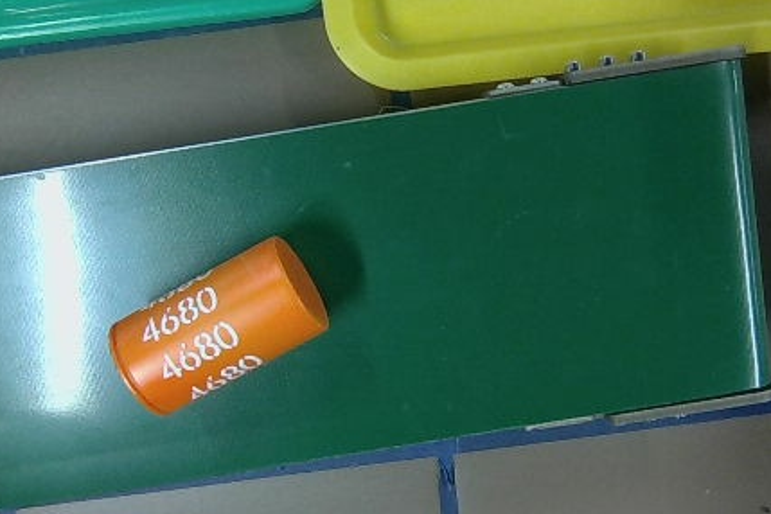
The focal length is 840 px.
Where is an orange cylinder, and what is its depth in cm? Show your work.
Pixel: (221, 326)
Opposite edges: (125, 377), (309, 279)
Size in the image = sqrt((309 - 125)^2 + (377 - 279)^2) = 208 px
Actual size ≈ 8.9 cm
Depth = focal length * actual size / size in the image = 840 * 8.9 / 208 = 35.9 cm
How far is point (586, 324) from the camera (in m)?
0.381
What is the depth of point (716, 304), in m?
0.381
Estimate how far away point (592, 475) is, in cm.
47.0
